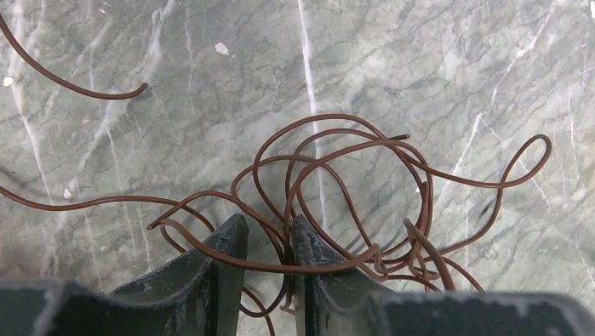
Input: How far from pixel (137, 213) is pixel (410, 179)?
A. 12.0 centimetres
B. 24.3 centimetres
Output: A. 12.0 centimetres
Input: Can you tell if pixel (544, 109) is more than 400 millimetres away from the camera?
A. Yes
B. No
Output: B. No
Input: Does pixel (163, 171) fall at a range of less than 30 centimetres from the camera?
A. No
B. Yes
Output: B. Yes
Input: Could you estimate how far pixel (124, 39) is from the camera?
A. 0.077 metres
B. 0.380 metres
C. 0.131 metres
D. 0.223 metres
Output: C. 0.131 metres
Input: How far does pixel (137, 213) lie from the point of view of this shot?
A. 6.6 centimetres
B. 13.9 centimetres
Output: B. 13.9 centimetres
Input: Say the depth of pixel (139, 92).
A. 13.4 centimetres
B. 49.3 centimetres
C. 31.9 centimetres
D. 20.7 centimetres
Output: A. 13.4 centimetres
